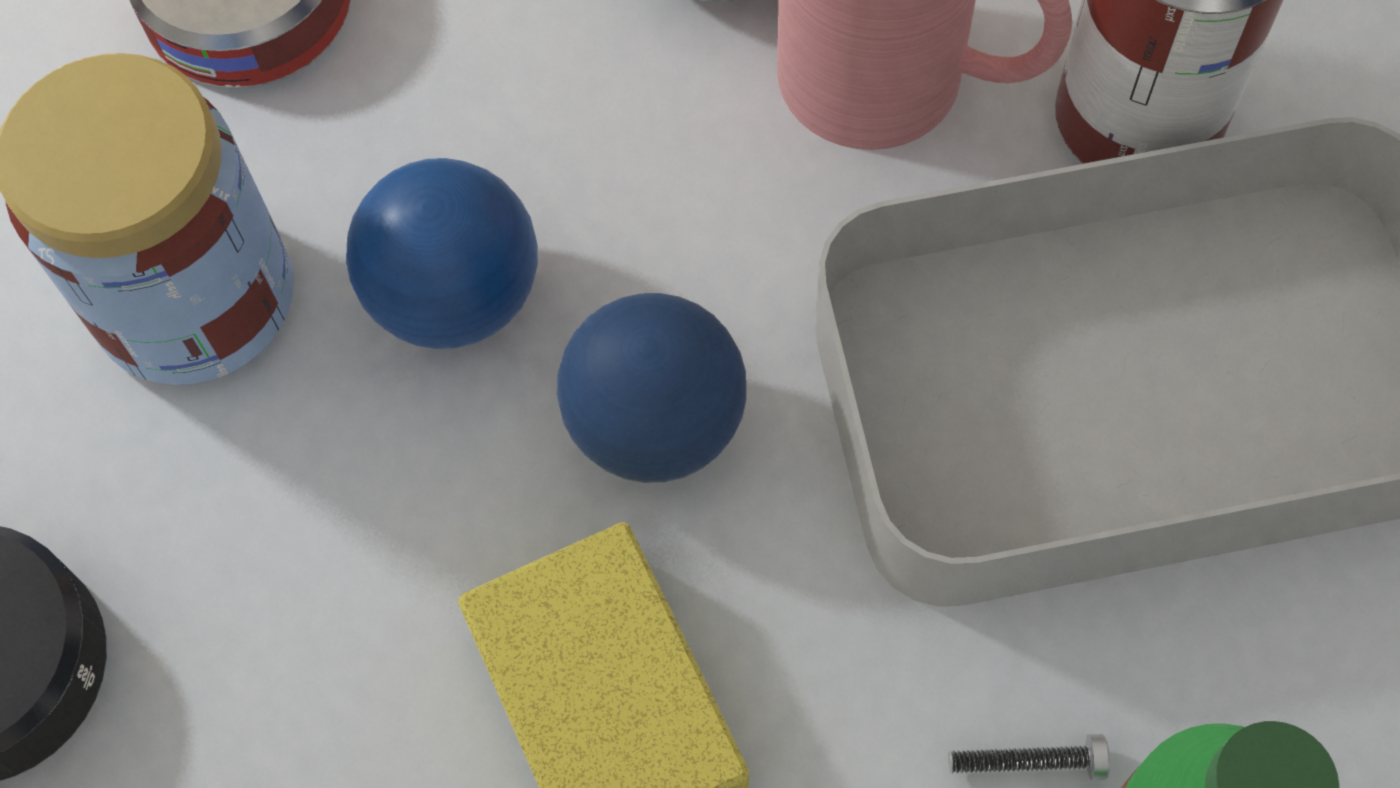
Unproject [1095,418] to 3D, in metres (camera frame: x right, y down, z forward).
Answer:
(0.144, 0.009, 0.689)

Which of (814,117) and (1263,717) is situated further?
(814,117)

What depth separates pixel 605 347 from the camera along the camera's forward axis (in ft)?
2.093

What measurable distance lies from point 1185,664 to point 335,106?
0.388 meters

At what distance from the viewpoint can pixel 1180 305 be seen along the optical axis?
70.6 centimetres

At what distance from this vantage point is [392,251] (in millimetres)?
655

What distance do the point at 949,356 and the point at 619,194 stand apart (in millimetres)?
143

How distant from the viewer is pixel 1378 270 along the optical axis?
0.710 metres

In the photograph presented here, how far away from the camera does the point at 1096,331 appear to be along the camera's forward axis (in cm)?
70.3

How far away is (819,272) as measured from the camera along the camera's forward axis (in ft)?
2.188

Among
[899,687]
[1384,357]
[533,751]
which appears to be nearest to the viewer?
[533,751]

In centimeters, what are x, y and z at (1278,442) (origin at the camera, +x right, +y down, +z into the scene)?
(20.9, 1.7, 68.3)

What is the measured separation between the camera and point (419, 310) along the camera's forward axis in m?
0.660

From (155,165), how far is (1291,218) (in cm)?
41.5

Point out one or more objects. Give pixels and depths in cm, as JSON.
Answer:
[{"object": "ball", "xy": [651, 387], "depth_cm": 63.1}]

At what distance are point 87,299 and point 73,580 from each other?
0.096 m

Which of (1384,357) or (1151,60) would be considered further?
(1384,357)

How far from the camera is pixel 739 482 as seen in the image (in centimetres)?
68.5
